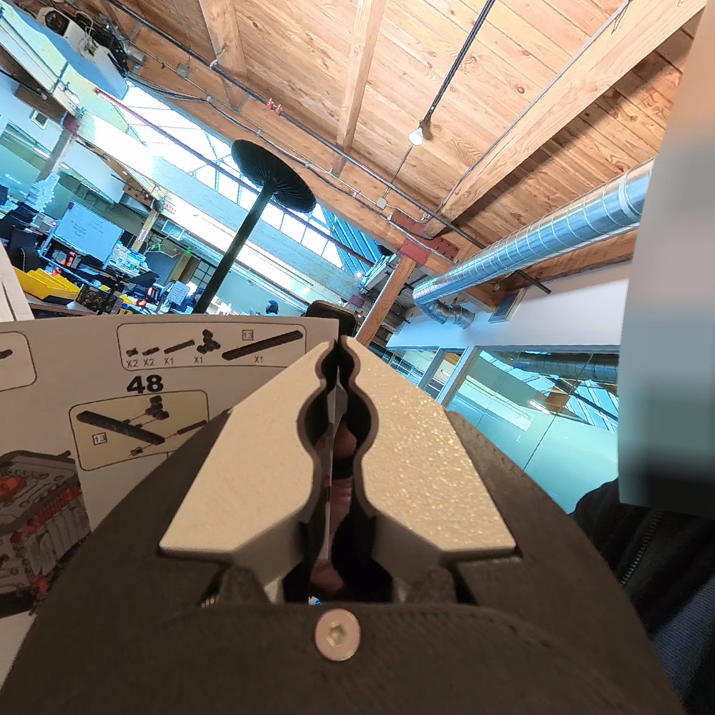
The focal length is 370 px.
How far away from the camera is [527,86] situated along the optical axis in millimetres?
2497

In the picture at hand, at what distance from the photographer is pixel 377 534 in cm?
6.8

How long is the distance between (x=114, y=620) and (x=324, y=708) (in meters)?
0.03

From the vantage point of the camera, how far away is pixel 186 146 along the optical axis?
503.3 cm

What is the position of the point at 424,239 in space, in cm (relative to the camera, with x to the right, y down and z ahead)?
(77.6, -135.3, 446.5)

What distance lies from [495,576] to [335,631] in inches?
1.07

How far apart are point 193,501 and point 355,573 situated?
230 millimetres

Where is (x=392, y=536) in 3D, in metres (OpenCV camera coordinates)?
(0.006, 0.033, 0.066)

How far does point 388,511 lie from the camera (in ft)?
0.22

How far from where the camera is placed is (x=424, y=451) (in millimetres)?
82

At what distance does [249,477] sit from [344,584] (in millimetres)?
243

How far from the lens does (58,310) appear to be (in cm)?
230.0

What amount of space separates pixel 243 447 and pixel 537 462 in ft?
10.19

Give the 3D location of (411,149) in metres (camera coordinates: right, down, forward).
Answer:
(0.494, -1.940, 3.642)

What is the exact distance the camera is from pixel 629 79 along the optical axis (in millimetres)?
2154

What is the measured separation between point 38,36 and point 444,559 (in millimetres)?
7314

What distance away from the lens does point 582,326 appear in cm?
304.7

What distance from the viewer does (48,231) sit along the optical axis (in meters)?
4.55
